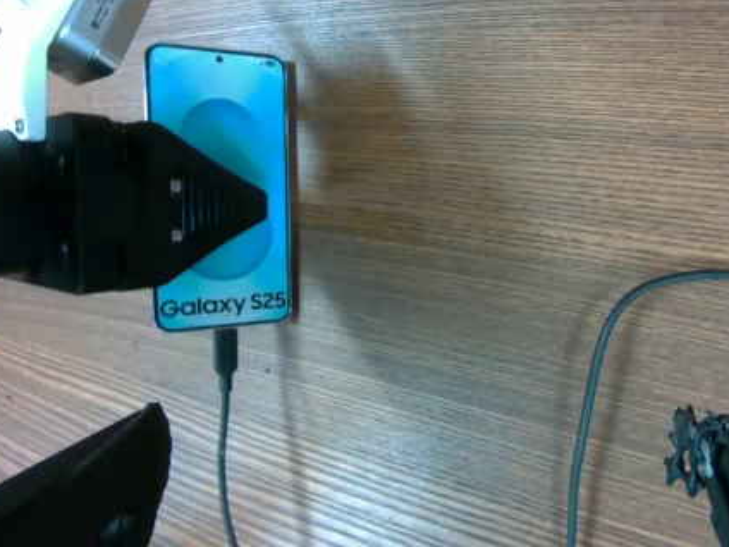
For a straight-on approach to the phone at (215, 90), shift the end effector 11 cm left and 2 cm up.
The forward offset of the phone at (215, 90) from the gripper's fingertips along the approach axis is 20 cm.
